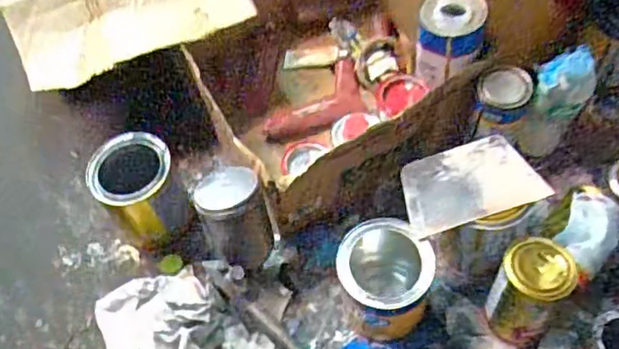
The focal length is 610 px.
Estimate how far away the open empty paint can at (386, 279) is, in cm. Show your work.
Endpoints: (386, 217), (386, 341)
Real size ≈ 14.4 cm
Size in the image = 341 − 217 = 124 px
Distance = focal length × real size ÷ size in the image = 610 × 14.4 ÷ 124 = 70.8 cm
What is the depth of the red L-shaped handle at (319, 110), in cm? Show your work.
Endpoints: (262, 130), (361, 88)
Real size ≈ 16.5 cm
Size in the image = √((361 − 262)² + (130 − 88)²) = 108 px
Distance = focal length × real size ÷ size in the image = 610 × 16.5 ÷ 108 = 93.2 cm
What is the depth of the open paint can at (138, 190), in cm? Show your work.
Endpoints: (109, 139), (172, 237)
Real size ≈ 15.7 cm
Size in the image = √((172 − 109)² + (237 − 139)²) = 117 px
Distance = focal length × real size ÷ size in the image = 610 × 15.7 ÷ 117 = 81.9 cm
